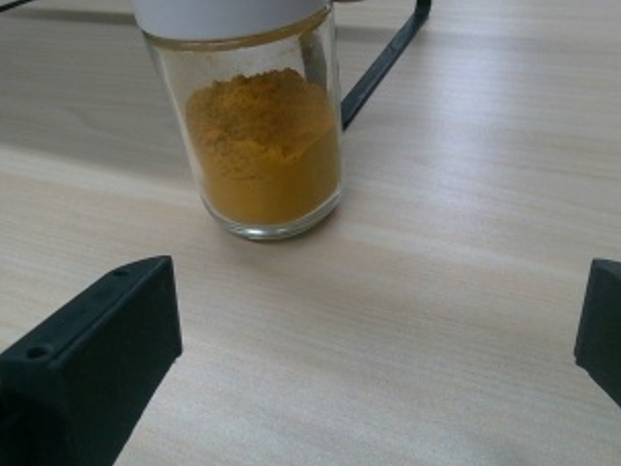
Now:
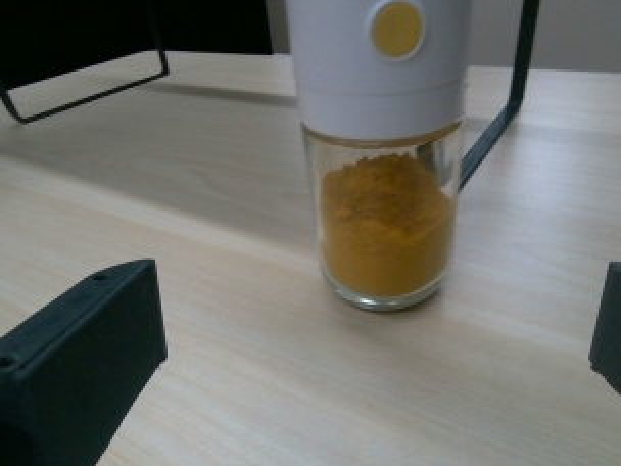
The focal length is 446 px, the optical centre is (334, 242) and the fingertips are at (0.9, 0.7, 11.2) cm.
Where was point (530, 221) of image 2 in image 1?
[433, 133]
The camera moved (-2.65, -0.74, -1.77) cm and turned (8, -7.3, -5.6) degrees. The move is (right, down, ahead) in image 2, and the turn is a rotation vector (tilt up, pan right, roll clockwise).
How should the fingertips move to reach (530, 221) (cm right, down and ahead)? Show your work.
In image 1: (433, 133)
Lens distortion: small
Corrected for the turn = (433, 133) rotated by (-8, 7.3, 5.6) degrees = (499, 207)
Parallax in x = 499 − 530 = -31 px
Pixels from centre = 499 − 334 = 165 px
Depth = (focal length × move right − pixels from centre × move ahead) / parallax = (446 × (-2.65) − 165 × (-1.77)) / (-31) = (-1181.9 − (-292.05)) / (-31) = -889.85 / (-31) = 28.7 cm
Right of the camera = (x − centre x) × depth / focal length = (530 − 334) × 28.7 / 446 = 12.6 cm
Down from the camera = (y − centre y) × depth / focal length = (221 − 242) × 28.7 / 446 = -1.4 cm
Offset = (right, down, depth) − fingertips = (12.6, -1.4, 28.7) − (0.9, 0.7, 11.2) = (11.7, -2.1, 17.5) cm
If I closed now, would that point be between the fingertips? no
